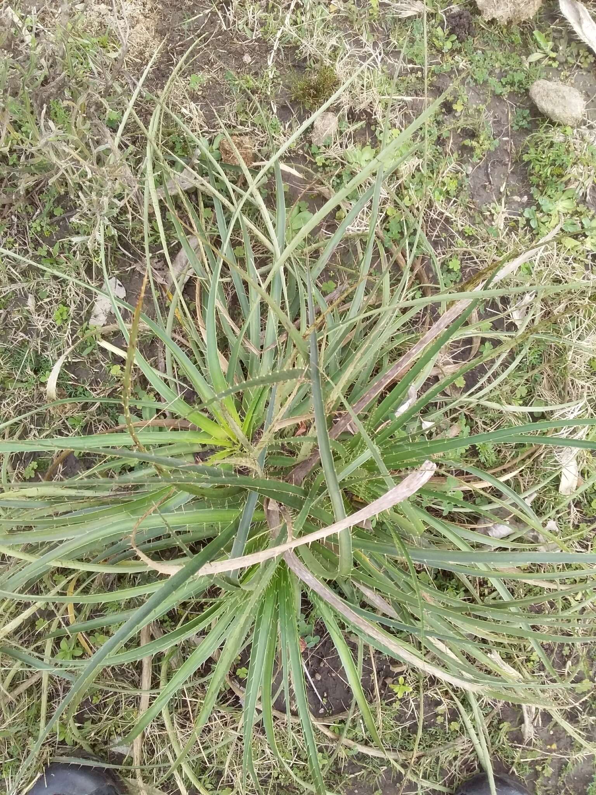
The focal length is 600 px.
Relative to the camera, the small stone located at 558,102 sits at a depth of eighty-three centimetres.
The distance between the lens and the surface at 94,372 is eighty-two centimetres.
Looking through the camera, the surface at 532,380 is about eighty-four centimetres away.
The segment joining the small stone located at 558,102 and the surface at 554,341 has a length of thirty-three centimetres.
